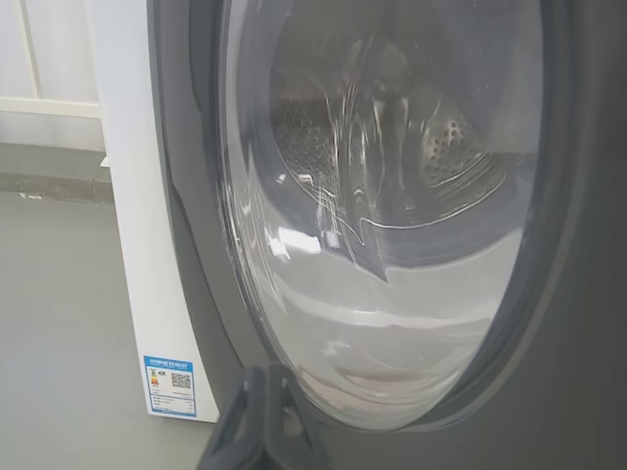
Query: For a two-finger grasp, how wide is the blue label sticker, in millimetres?
Result: Approx. 62 mm.
Query: At what distance from the camera does the blue label sticker appear, in millimetres?
Result: Approx. 594 mm.
